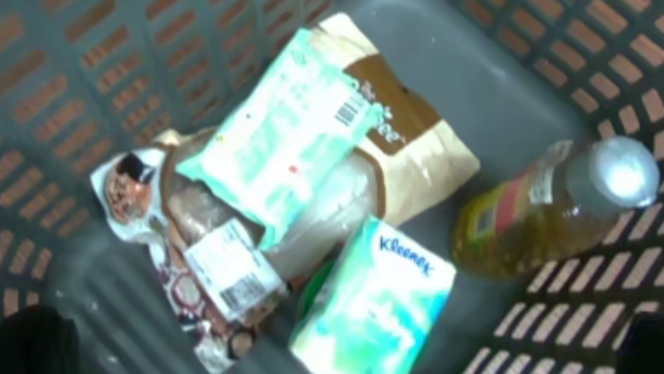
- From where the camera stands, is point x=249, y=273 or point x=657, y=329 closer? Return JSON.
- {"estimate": "point x=657, y=329"}
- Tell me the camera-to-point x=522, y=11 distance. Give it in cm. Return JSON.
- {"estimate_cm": 38.3}
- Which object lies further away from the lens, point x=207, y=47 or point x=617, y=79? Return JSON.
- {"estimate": "point x=617, y=79"}
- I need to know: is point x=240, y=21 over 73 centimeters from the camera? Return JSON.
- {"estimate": false}
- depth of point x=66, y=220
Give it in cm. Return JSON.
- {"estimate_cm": 33.6}
